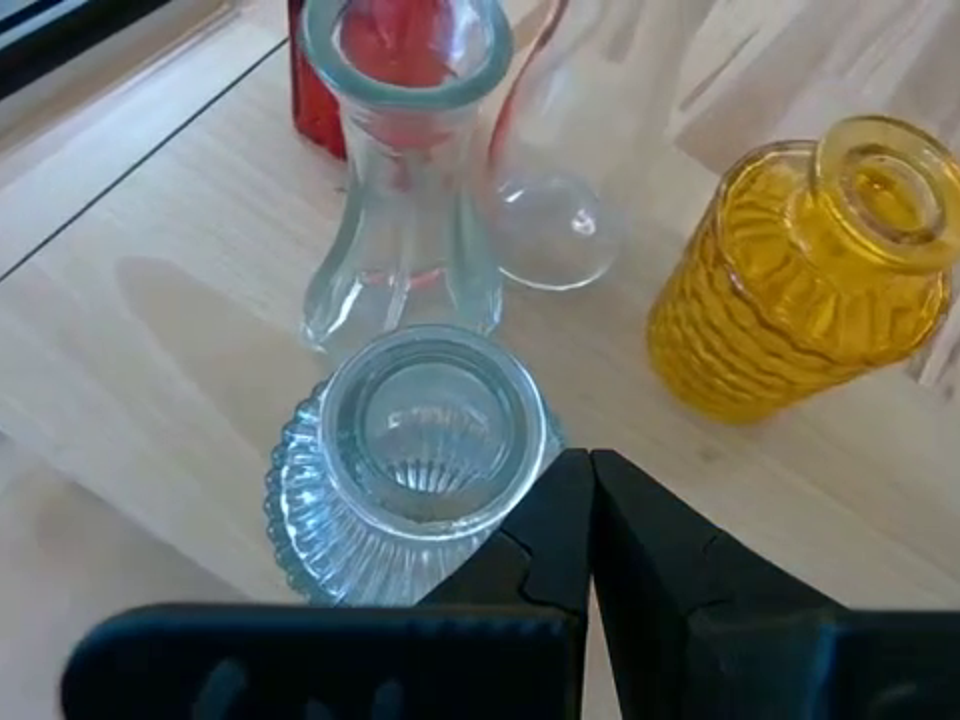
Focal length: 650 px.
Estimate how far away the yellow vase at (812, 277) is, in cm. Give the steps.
True size ≈ 6.9 cm
Edges: (758, 148), (854, 377)
Size in the image = √((854 − 758)² + (377 − 148)²) = 248 px
Distance = focal length × true size ÷ size in the image = 650 × 6.9 ÷ 248 = 18.1 cm
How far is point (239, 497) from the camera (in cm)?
19.6
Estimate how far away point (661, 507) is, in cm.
8.1
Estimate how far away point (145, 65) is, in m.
0.300
